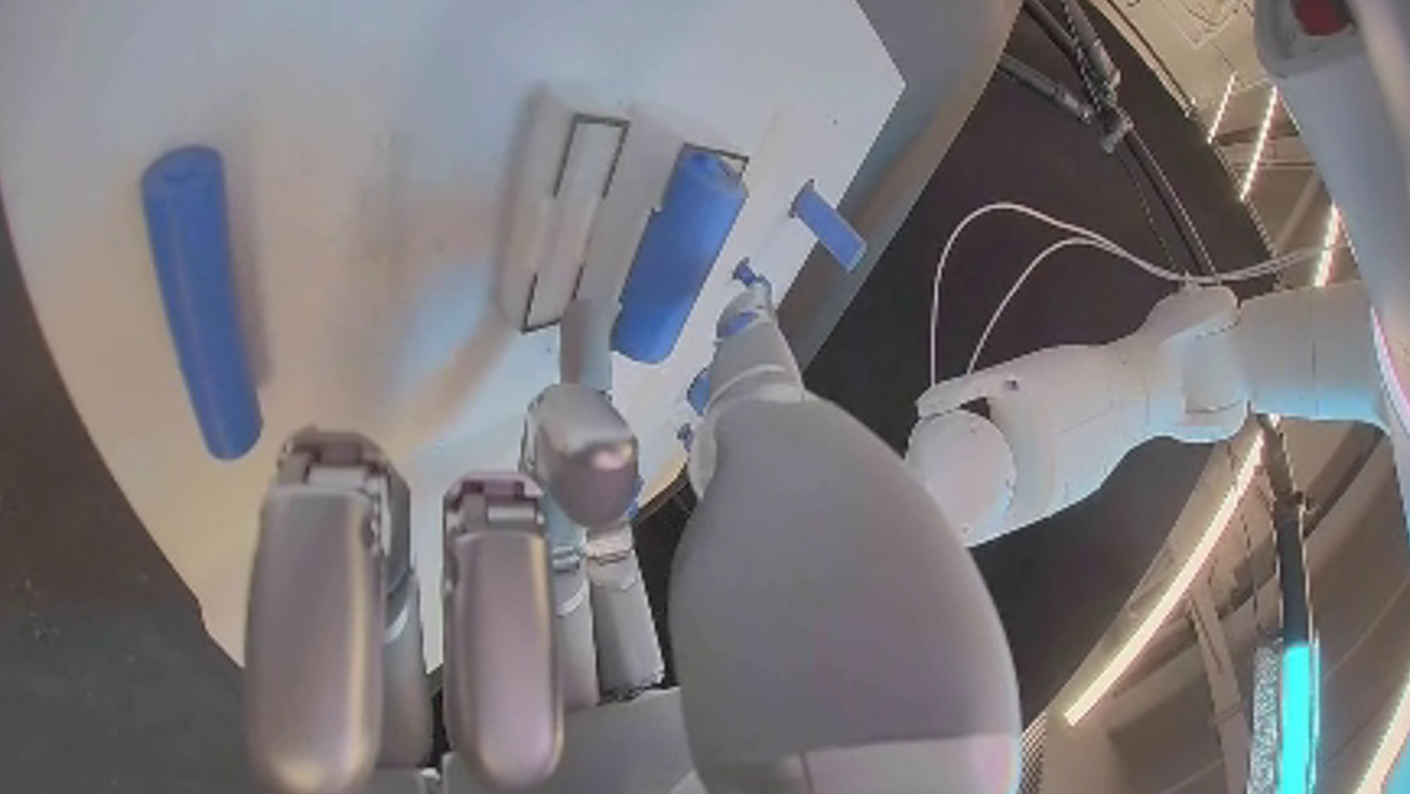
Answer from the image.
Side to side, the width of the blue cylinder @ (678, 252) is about 2 centimeters.
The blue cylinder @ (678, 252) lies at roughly 13 centimeters from the camera.
